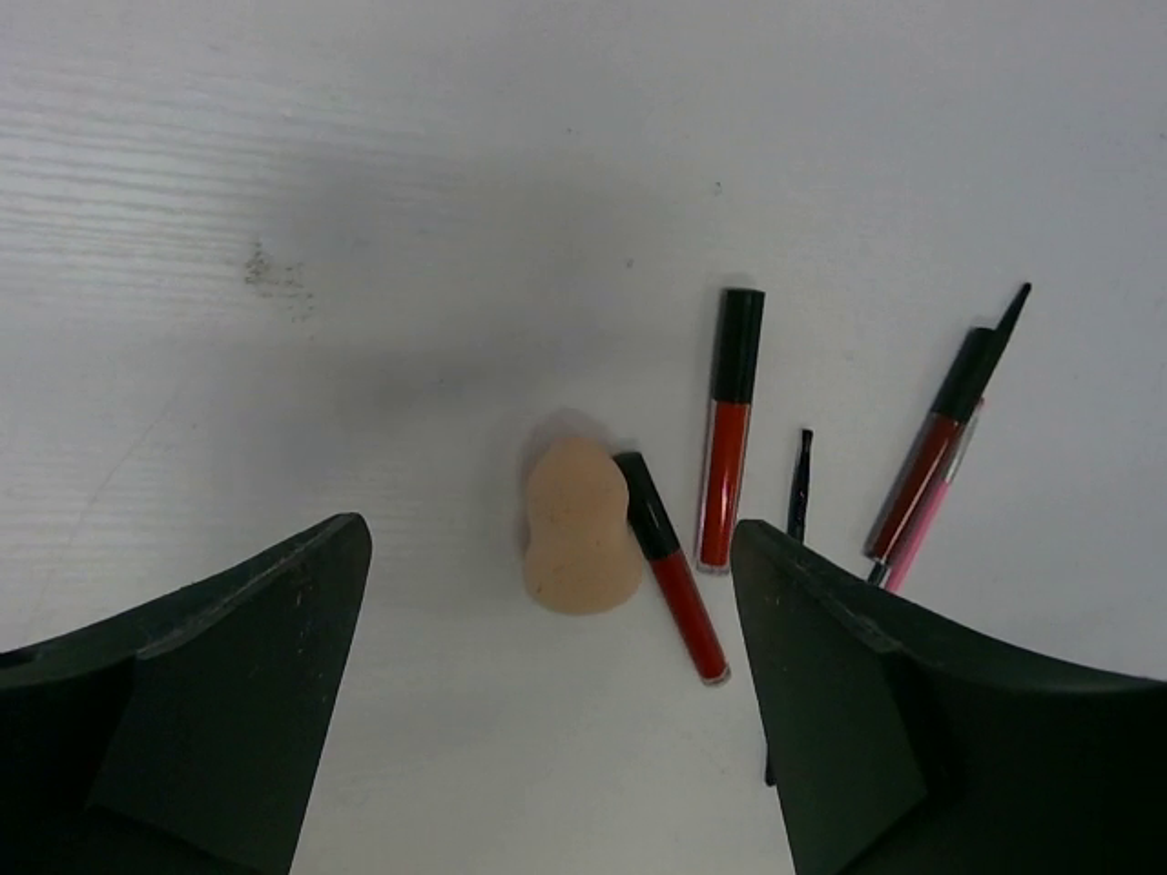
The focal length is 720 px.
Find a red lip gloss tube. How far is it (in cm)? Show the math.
Position in the image: (739, 332)
Edges: (708, 570), (745, 290)
Size in the image = √((745 − 708)² + (570 − 290)²) = 282 px
Actual size ≈ 10.3 cm
Distance = focal length × actual size / size in the image = 720 × 10.3 / 282 = 26.3 cm
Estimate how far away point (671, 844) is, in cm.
31.0
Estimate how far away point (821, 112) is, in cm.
23.8
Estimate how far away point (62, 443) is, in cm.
19.0
